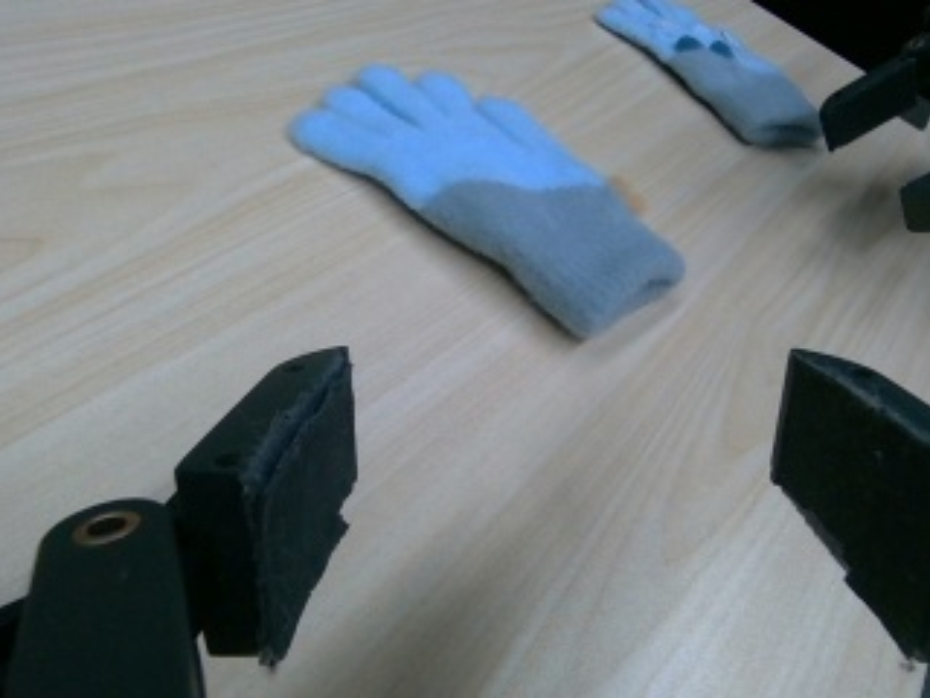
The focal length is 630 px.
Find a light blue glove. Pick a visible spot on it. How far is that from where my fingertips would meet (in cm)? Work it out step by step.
Where the fingertips would meet: at (565, 391), depth ≈ 11.4 cm
Light blue glove: at (454, 149), depth ≈ 21.4 cm
Forward = object depth − fingertip depth = 21.4 − 11.4 = 10.0 cm
Right of the fingertips ≈ -2.9 cm
Down from the fingertips ≈ -7.5 cm
Straight-line distance = √(forward² + right² + down²) = √(10.0² + (-2.9)² + (-7.5)²) = 12.8 cm
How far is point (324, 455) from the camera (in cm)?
8.2
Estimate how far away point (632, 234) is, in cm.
20.7
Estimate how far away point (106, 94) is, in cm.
19.6
